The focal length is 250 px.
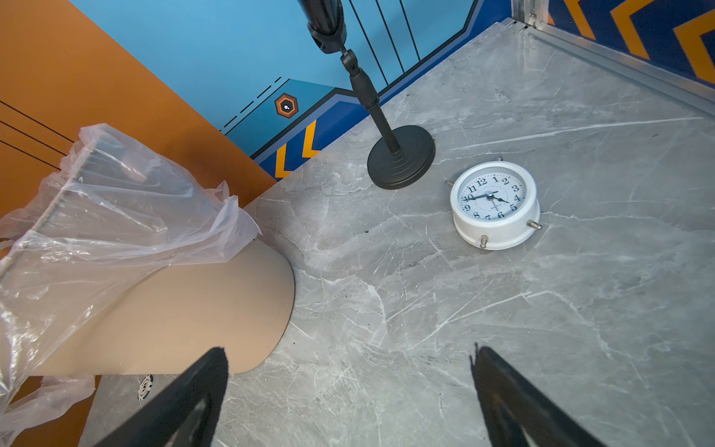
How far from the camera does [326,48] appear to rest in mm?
288

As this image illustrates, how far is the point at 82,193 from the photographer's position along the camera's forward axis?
0.643ft

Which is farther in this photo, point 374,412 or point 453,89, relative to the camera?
point 453,89

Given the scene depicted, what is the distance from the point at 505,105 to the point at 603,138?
123 millimetres

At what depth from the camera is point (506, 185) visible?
0.272m

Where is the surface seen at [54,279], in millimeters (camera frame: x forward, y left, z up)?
(179, 210, -42)

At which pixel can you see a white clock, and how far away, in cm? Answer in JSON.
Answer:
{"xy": [496, 205], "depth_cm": 26.6}

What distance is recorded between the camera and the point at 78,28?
1.157 ft

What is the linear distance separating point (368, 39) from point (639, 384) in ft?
1.715

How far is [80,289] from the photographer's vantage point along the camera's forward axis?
0.620 feet

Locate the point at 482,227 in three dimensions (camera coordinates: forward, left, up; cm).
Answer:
(25.3, -13.5, -1.0)

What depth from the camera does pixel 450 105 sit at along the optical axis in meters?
0.418

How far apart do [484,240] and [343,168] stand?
29.5 centimetres

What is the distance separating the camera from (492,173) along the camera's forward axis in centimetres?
28.6

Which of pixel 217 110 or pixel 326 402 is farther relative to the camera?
pixel 217 110

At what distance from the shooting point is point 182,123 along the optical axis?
1.548ft

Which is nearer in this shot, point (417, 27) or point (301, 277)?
point (301, 277)

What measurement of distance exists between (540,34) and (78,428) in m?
1.198
